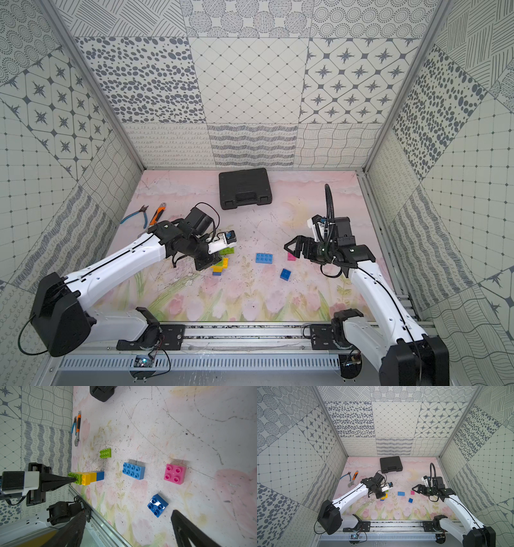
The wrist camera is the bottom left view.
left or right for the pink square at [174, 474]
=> right
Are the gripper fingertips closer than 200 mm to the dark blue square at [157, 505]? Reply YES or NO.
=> YES
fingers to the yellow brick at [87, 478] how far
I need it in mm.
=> 250
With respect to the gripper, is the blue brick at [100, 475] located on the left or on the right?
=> left
